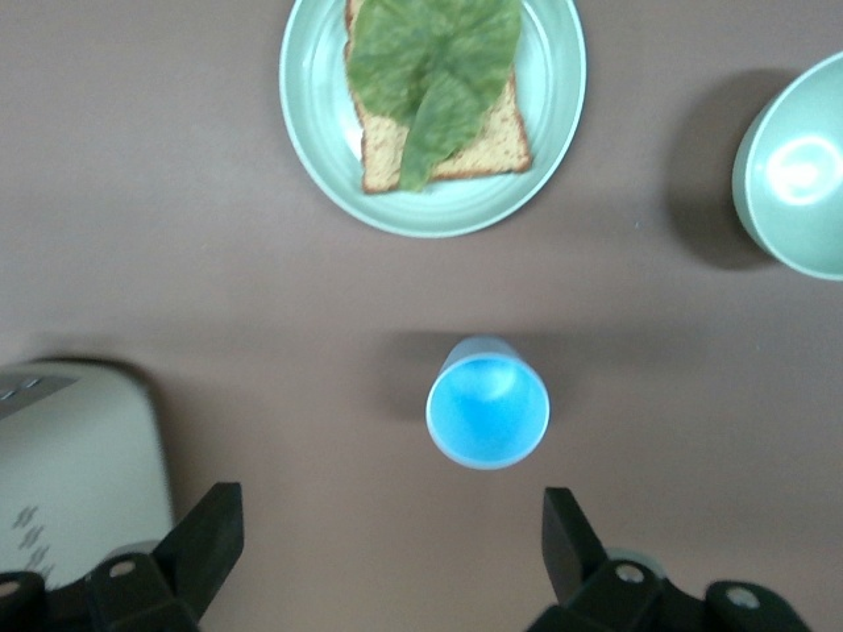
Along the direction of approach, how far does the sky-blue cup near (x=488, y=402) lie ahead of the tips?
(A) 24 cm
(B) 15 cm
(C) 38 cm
A
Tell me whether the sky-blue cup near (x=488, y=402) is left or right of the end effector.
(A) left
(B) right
B
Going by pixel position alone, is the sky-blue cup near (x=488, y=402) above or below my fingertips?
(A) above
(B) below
A
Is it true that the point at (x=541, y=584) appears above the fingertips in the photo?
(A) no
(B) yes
A
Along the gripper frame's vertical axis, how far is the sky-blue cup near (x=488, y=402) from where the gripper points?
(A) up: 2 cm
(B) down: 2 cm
B
